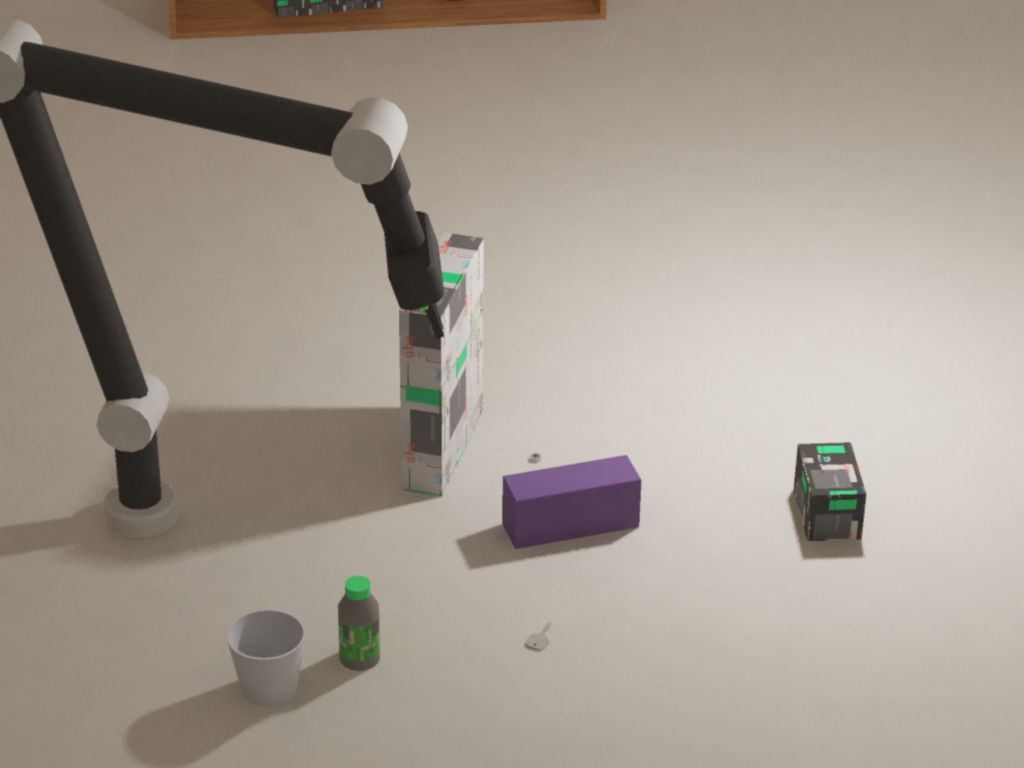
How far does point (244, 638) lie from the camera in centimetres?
304.2

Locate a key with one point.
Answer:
[538,639]

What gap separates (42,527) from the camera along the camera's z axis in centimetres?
330.6

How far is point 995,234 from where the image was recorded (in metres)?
3.939

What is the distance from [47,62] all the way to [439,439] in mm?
718

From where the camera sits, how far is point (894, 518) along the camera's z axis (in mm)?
3342

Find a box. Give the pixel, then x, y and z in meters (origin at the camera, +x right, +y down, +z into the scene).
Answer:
[442,371], at (-0.087, -0.016, 3.265)

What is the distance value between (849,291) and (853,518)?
0.602 meters

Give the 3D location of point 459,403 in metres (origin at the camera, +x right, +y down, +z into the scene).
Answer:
(-0.068, 0.025, 3.384)

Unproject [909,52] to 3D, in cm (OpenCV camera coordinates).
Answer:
(67.8, -56.5, 444.2)

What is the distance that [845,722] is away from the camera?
9.890ft

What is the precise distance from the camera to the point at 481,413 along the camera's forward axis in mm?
3522

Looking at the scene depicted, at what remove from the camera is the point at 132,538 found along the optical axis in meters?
3.286

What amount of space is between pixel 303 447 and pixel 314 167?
2.492ft

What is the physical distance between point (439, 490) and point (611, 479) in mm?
237

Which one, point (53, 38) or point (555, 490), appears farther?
point (53, 38)

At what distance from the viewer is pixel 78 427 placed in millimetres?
3491

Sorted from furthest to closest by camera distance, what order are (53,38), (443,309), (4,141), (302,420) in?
(53,38) → (4,141) → (302,420) → (443,309)

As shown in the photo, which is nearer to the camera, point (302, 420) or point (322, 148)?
point (322, 148)
